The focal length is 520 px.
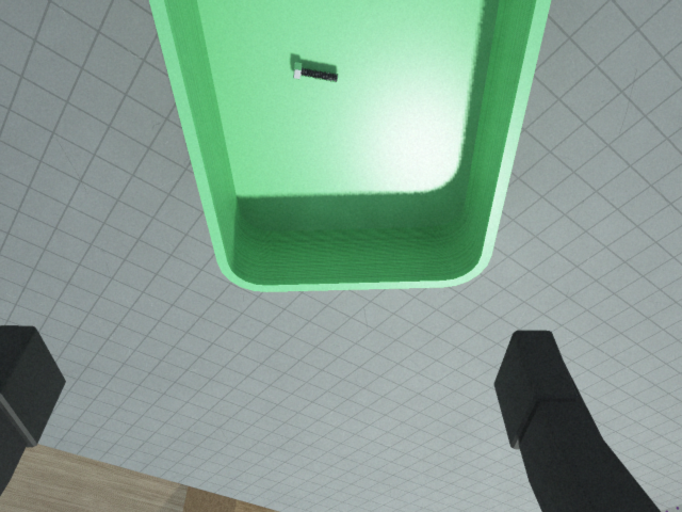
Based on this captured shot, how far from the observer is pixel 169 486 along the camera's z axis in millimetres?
1987

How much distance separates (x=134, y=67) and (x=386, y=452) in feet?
1.206

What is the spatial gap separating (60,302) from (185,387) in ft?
0.363

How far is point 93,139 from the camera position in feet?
0.793

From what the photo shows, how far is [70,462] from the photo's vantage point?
1.841m

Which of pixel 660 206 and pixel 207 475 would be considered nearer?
pixel 660 206

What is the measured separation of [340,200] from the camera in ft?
0.865

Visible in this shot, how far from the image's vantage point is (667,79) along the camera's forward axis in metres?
0.225

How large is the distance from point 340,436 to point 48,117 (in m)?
0.321

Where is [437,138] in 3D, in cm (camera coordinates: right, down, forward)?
(4.5, -5.4, 24.0)

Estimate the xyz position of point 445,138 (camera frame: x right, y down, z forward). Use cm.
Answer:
(4.9, -5.4, 24.0)

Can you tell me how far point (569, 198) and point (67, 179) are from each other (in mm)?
254

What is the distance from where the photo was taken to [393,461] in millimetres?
466

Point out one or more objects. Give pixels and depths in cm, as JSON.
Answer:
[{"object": "bolt", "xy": [314, 74], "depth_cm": 21.4}, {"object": "tray", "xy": [355, 143], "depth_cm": 24.1}]

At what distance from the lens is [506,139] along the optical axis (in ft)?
0.641

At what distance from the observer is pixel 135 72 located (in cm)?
22.0

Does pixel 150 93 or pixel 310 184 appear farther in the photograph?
pixel 310 184

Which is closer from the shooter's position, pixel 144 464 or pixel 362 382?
pixel 362 382
